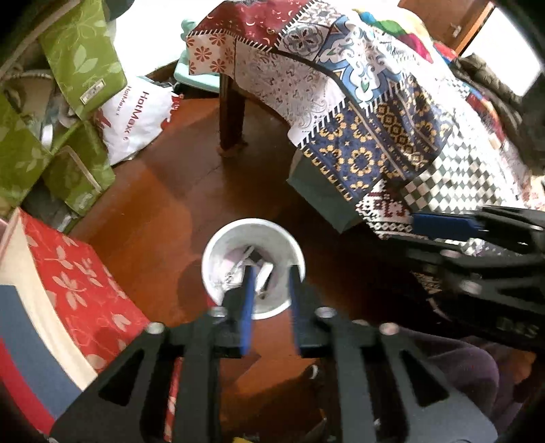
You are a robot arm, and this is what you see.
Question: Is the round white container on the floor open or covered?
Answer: It is open at the top.

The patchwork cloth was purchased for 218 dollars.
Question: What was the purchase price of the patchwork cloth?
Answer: The patchwork cloth was purchased for 218 dollars.

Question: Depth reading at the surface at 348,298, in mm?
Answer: 571

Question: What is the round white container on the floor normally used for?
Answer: Holding small items or waste

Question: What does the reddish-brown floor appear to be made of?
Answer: It appears to be made of wood.

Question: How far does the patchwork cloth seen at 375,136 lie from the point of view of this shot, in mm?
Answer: 262

